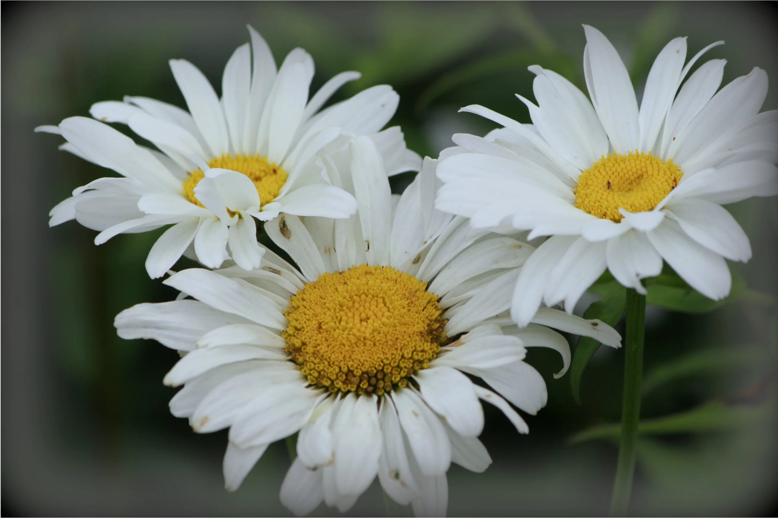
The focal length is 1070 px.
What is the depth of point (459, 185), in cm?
17.9
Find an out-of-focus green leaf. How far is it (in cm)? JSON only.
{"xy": [685, 422], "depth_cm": 21.2}
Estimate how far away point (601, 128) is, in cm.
20.0
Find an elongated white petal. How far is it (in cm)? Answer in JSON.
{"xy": [171, 322], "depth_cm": 18.5}
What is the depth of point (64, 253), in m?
0.266
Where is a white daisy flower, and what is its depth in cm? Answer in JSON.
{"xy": [222, 157], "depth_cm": 22.1}
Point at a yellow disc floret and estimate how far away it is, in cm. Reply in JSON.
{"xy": [364, 330], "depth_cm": 18.7}
